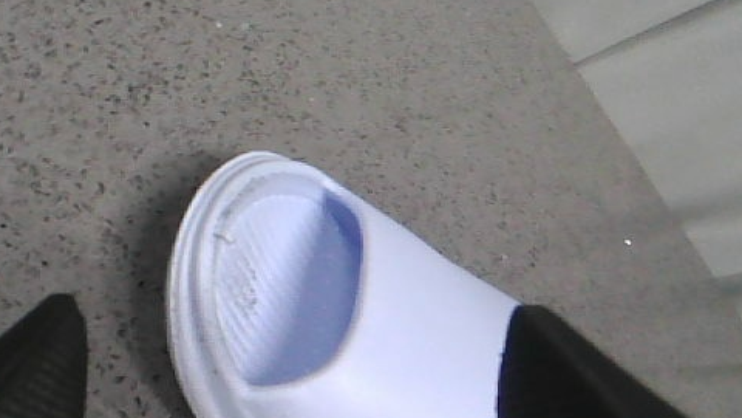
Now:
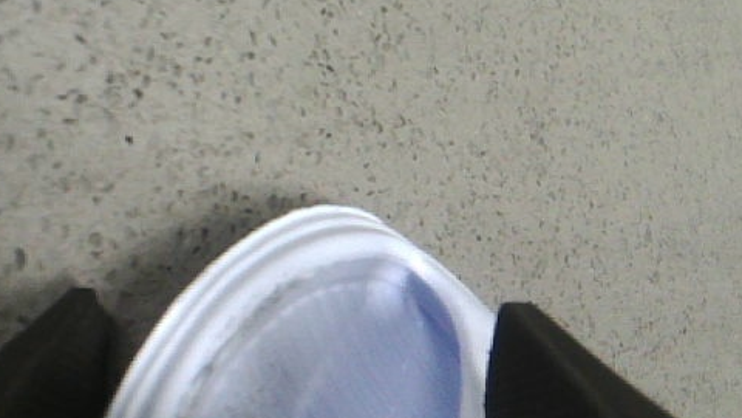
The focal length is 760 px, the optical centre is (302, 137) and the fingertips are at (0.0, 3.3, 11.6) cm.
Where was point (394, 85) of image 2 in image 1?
[298, 92]
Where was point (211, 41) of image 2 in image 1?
[181, 66]
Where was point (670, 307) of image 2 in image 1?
[518, 247]
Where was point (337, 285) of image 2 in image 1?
[280, 195]
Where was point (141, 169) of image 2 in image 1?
[156, 141]
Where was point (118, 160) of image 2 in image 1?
[142, 135]
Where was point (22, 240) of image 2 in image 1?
[101, 178]
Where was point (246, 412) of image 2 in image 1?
[243, 261]
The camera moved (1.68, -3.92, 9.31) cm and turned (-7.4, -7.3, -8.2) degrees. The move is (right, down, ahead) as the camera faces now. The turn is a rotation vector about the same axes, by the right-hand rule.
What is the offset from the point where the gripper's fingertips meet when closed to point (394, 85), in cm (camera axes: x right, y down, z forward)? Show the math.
Same point in image 1: (298, 92)
Lens distortion: small
Without the rotation = (298, 92) rotated by (7.4, 7.3, 8.2) degrees = (410, -1)
Parallax in y = -1 − 85 = -86 px
Pixels from centre = -1 − 137 = -138 px
Depth = (focal length × move down − pixels from centre × move ahead) / parallax = (760 × (-3.92) − (-138) × 9.31) / (-86) = (-2979.2 − (-1284.78)) / (-86) = -1694.42 / (-86) = 19.7 cm
Right of the camera = (x − centre x) × depth / focal length = (394 − 302) × 19.7 / 760 = 2.4 cm
Down from the camera = (y − centre y) × depth / focal length = (85 − 137) × 19.7 / 760 = -1.3 cm
From the fingertips = (right, down, depth) − fingertips = (2.4, -1.3, 19.7) − (0.0, 3.3, 11.6) = (2.4, -4.6, 8.1) cm
Between the fingers? no
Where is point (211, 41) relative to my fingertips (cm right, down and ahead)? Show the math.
Same point in image 1: (181, 66)
Lens distortion: small
Without the rotation = (181, 66) rotated by (7.4, 7.3, 8.2) degrees = (296, -43)
Parallax in x = 296 − 211 = 85 px
Pixels from centre = 296 − 302 = -6 px
Depth = (focal length × move right − pixels from centre × move ahead) / parallax = (760 × 1.68 − (-6) × 9.31) / 85 = (1276.8 − (-55.86)) / 85 = 1332.66 / 85 = 15.7 cm
Right of the camera = (x − centre x) × depth / focal length = (211 − 302) × 15.7 / 760 = -1.9 cm
Down from the camera = (y − centre y) × depth / focal length = (41 − 137) × 15.7 / 760 = -2.0 cm
From the fingertips = (right, down, depth) − fingertips = (-1.9, -2.0, 15.7) − (0.0, 3.3, 11.6) = (-1.9, -5.3, 4.1) cm
Between the fingers? no
